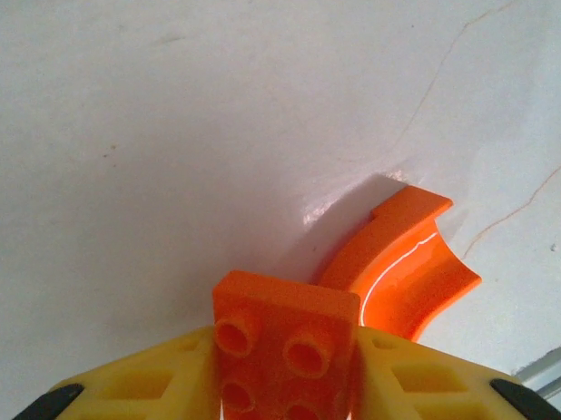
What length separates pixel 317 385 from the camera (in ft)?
0.25

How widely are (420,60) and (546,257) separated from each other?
97 millimetres

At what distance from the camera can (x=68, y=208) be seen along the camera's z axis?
0.09 meters

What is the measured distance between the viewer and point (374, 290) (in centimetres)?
10.5

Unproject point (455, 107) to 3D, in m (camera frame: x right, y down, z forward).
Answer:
(0.053, -0.031, 0.108)

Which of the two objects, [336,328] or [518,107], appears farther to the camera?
[518,107]

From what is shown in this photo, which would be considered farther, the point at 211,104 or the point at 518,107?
the point at 518,107

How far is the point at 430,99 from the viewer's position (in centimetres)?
10.5

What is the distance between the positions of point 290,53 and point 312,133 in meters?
0.02

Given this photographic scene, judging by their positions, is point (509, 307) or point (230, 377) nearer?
point (230, 377)

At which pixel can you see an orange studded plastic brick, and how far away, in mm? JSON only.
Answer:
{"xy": [283, 331], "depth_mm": 74}

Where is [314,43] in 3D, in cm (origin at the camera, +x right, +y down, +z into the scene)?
(0.9, -4.2, 9.1)

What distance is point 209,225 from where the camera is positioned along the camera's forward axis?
9.6 centimetres

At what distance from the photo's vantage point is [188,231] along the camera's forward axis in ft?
0.31

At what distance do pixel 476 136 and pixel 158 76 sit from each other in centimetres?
9.6

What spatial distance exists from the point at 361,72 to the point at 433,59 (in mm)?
23

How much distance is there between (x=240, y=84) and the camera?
88mm

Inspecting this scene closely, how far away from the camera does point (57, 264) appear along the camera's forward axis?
0.286ft
